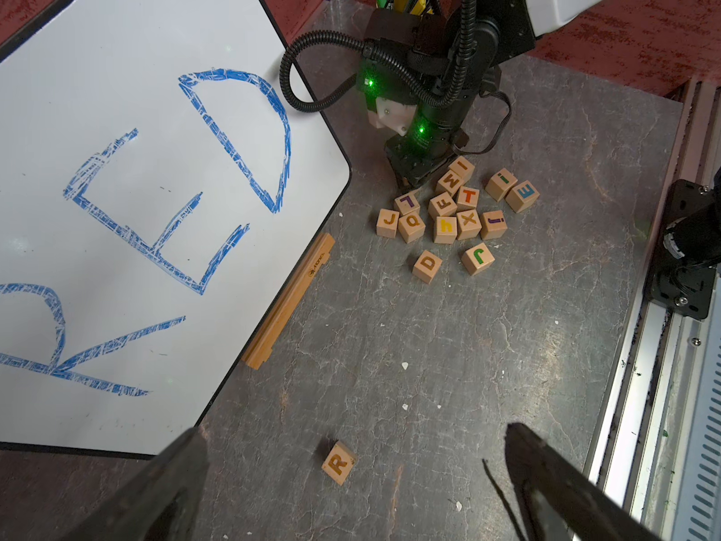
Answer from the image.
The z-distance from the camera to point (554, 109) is 54.2 cm.
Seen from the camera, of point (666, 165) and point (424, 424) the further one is point (666, 165).
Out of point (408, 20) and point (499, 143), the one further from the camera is point (499, 143).
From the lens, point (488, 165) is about 51.2 cm away.
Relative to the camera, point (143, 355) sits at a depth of 29.1 cm.
